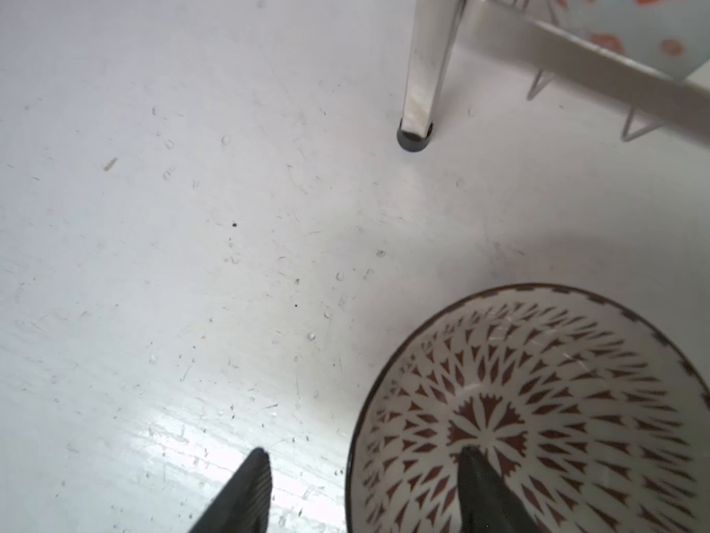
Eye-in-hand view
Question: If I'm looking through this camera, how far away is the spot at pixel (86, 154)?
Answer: 17.4 centimetres

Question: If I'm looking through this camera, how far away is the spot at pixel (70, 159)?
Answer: 17.4 centimetres

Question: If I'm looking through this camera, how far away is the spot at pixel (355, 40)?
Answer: 17.5 centimetres

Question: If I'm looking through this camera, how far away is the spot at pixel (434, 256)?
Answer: 16.3 centimetres

